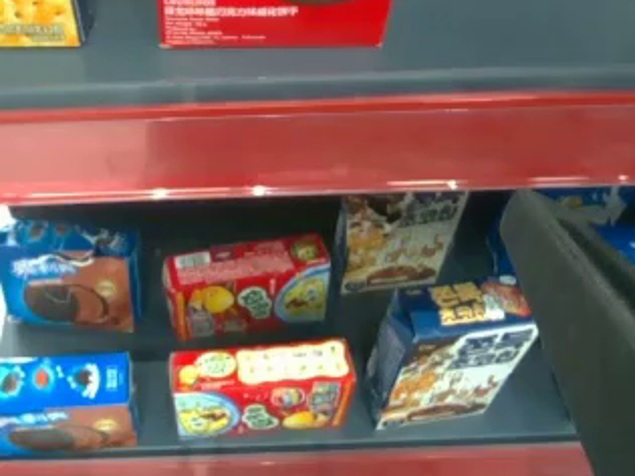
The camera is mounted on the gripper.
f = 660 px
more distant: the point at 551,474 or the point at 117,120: the point at 551,474
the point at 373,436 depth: 59.2 cm
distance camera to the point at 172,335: 63.0 cm
